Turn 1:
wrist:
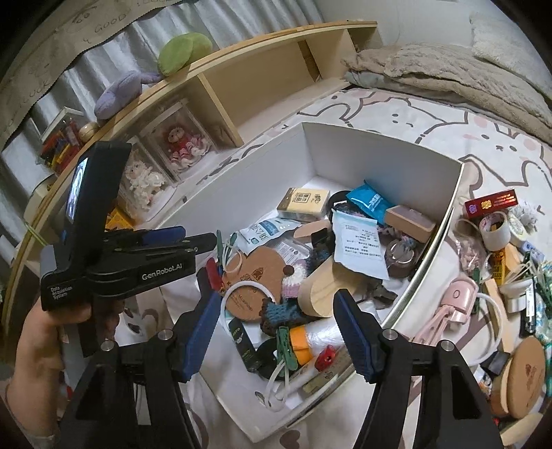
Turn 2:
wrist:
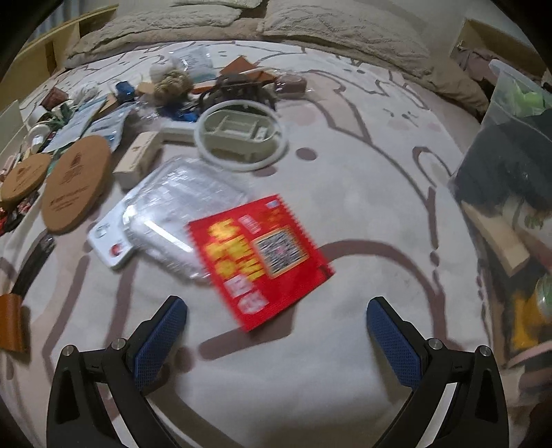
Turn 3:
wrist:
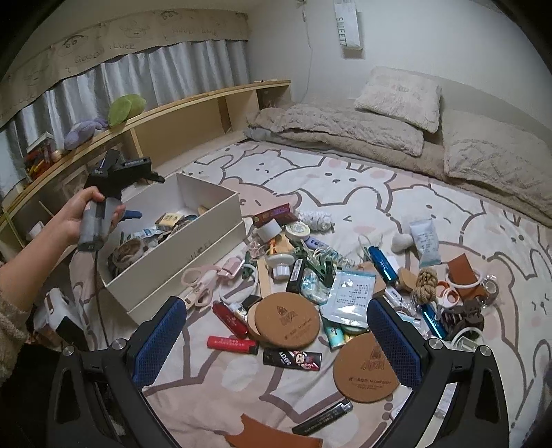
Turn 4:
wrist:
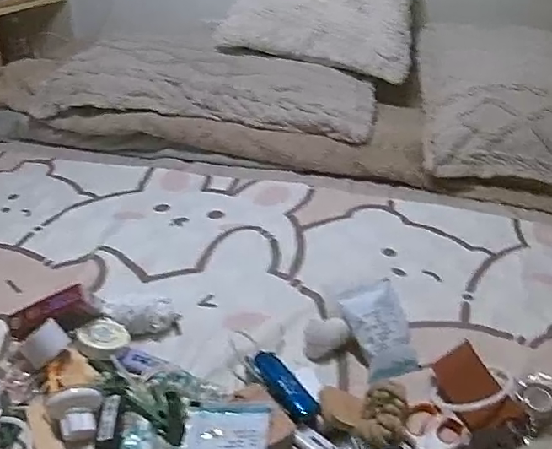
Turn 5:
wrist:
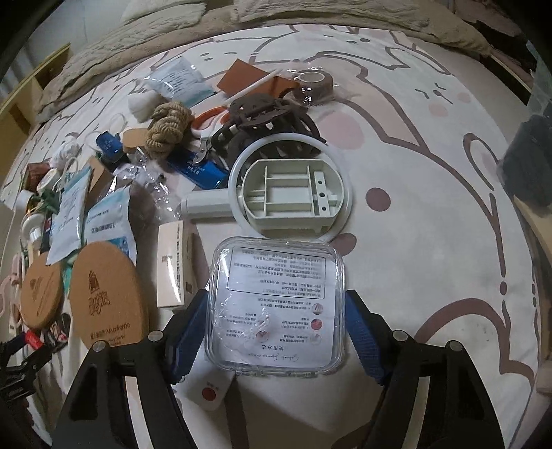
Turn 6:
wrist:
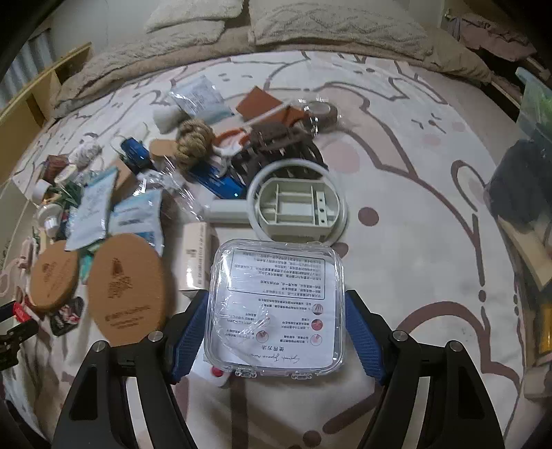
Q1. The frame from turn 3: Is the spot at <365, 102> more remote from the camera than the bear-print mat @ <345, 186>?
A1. Yes

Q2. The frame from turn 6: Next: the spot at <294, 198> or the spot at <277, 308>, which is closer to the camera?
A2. The spot at <277, 308>

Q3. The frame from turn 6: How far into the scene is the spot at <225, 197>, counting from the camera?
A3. 192 millimetres

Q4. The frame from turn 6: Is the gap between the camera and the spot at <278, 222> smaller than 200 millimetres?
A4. Yes

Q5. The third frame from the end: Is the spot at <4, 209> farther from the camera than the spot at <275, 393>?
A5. Yes

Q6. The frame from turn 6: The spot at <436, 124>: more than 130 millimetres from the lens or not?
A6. Yes

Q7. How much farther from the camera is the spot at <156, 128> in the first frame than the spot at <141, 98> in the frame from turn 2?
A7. 307 millimetres

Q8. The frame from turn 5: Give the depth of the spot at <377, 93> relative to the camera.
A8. 200 millimetres

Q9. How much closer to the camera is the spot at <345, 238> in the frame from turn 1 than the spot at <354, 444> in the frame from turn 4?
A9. 163 millimetres

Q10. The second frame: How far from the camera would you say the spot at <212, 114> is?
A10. 166 millimetres

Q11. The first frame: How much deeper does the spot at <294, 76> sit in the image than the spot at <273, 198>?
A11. 435 millimetres

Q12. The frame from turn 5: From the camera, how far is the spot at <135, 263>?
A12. 120 millimetres

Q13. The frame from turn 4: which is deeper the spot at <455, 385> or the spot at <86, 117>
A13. The spot at <86, 117>

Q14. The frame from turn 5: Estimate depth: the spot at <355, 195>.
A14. 147 millimetres

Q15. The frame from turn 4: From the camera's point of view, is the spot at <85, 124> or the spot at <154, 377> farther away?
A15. The spot at <85, 124>

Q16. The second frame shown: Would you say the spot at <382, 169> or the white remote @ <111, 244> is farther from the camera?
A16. The spot at <382, 169>

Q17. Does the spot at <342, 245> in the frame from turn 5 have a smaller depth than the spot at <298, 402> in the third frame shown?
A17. Yes

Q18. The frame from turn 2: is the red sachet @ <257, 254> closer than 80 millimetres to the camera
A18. No

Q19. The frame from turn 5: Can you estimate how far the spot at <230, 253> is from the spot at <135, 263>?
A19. 71 millimetres

